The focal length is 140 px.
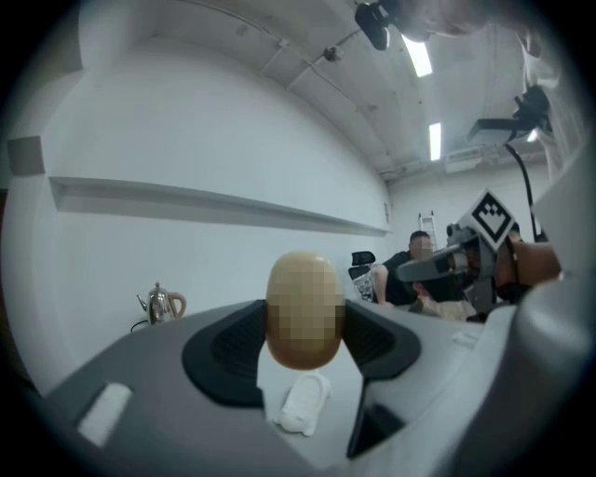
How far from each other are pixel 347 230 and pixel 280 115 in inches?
64.51

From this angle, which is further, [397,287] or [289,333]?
[397,287]

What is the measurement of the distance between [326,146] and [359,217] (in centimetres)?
108.6

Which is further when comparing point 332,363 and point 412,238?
point 412,238

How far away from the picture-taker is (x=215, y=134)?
703 millimetres

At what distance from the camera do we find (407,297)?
943 mm

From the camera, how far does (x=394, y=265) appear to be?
963mm

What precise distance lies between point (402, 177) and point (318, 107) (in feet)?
11.34

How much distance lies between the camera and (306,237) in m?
1.37

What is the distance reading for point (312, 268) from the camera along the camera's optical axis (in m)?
0.09

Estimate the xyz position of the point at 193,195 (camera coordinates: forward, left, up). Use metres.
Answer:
(0.686, 0.617, 0.228)

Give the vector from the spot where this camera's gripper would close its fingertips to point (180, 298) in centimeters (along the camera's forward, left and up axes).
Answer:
(43.3, 60.6, -26.9)

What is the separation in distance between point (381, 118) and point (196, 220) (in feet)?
9.94

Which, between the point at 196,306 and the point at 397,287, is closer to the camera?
the point at 196,306

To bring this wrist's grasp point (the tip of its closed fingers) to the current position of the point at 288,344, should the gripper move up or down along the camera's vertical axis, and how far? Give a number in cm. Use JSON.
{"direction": "down", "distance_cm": 1.9}

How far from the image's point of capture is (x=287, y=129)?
3.768ft

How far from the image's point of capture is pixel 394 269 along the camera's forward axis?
0.95 m

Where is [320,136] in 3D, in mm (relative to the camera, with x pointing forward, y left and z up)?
(1547, -264, 1230)

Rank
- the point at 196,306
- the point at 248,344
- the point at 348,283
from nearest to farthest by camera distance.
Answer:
the point at 248,344 → the point at 196,306 → the point at 348,283

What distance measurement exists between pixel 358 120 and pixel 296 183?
1.70 meters

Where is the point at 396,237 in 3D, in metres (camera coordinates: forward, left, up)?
(3.662, -2.832, -0.080)

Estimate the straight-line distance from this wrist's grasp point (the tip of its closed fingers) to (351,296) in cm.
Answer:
212.9

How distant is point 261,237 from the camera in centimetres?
103.9

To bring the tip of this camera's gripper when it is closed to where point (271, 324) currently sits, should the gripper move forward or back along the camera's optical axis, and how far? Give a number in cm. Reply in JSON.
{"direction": "back", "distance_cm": 2.4}

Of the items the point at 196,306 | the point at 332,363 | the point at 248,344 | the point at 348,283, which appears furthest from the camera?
the point at 348,283

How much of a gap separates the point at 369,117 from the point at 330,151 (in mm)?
1244

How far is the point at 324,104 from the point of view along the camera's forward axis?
1518mm
